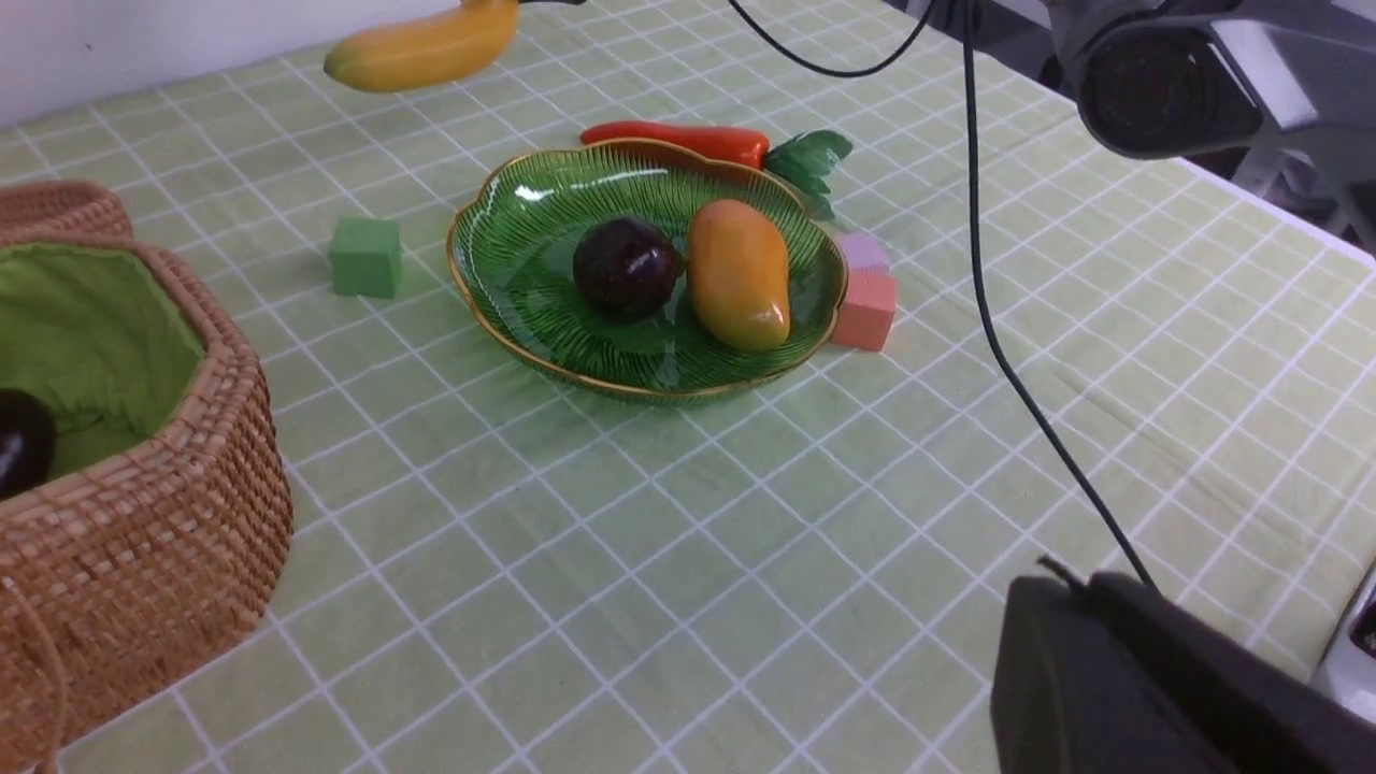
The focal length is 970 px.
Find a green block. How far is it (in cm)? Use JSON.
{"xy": [366, 245], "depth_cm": 56.0}
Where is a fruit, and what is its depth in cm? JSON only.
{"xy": [737, 251], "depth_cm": 56.7}
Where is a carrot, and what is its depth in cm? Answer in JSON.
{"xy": [728, 143], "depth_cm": 69.4}
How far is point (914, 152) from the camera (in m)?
0.788
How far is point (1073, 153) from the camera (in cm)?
82.8
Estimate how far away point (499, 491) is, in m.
0.490
